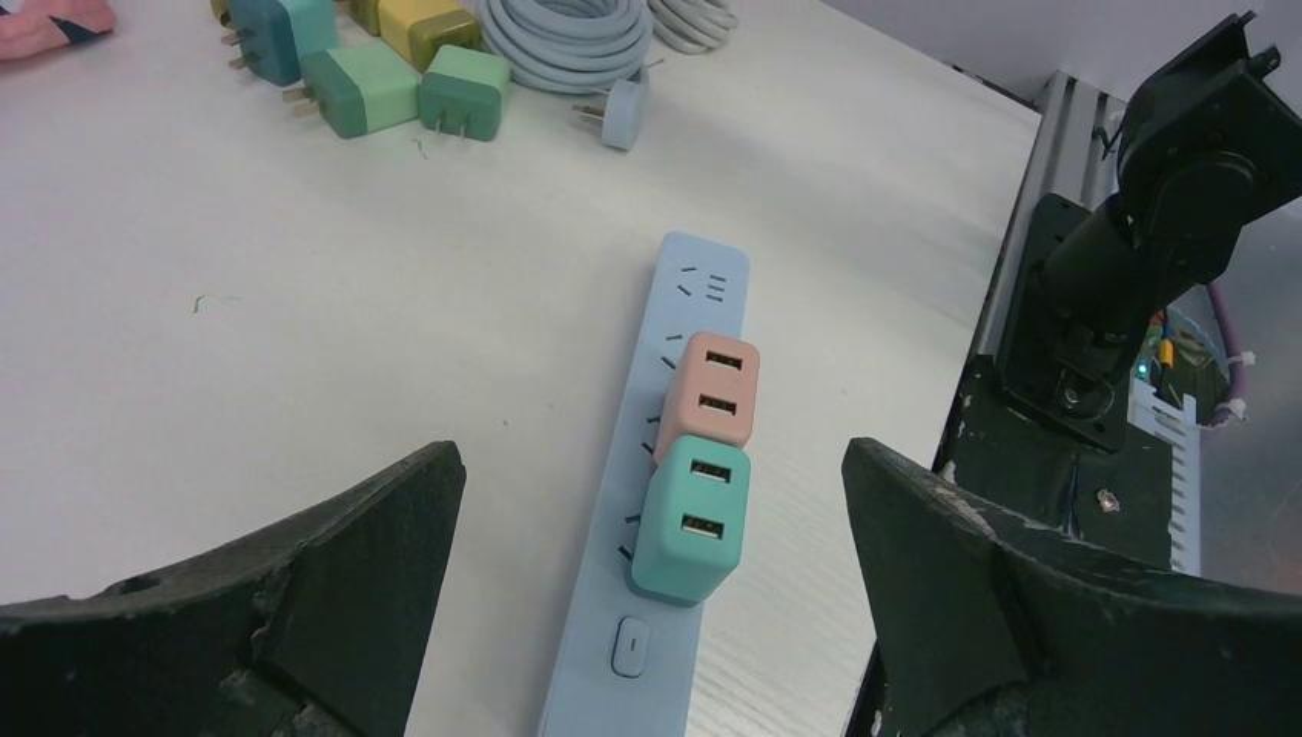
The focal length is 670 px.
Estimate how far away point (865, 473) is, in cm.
13.4
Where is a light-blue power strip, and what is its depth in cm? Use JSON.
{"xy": [604, 705], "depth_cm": 20.0}
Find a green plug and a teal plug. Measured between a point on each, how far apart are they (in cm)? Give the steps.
Green plug: at (467, 77), depth ≈ 34.8 cm
Teal plug: at (693, 513), depth ≈ 19.1 cm
Offset in the image plane ≈ 22.5 cm
Depth offset = 34.8 - 19.1 = 15.7 cm
Total distance = √(offset in the image plane² + depth offset²) = √(22.5² + 15.7²) = 27.4 cm
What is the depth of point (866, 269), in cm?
37.9
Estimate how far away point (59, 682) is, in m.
0.051
